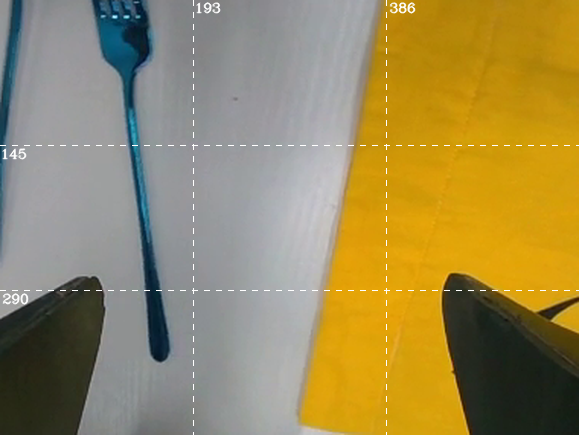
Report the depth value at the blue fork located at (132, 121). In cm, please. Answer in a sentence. The distance from the camera to the blue fork located at (132, 121) is 26.7 cm.
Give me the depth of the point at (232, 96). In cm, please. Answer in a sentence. The camera sees the point at (232, 96) at a depth of 25.9 cm.
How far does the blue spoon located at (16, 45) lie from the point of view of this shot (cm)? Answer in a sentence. The distance between the lens and the blue spoon located at (16, 45) is 25.8 cm.
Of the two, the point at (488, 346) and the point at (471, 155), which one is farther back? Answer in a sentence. Of the point at (488, 346) and the point at (471, 155), the one farther from the camera is the point at (471, 155).
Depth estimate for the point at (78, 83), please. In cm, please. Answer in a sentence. The range from the camera to the point at (78, 83) is 26.4 cm.
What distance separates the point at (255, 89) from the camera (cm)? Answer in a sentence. The scene depth at the point at (255, 89) is 25.6 cm.
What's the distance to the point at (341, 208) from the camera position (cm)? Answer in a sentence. The camera sees the point at (341, 208) at a depth of 27.6 cm.
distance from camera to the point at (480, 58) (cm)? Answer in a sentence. Looking through the camera, the point at (480, 58) is about 23.9 cm away.
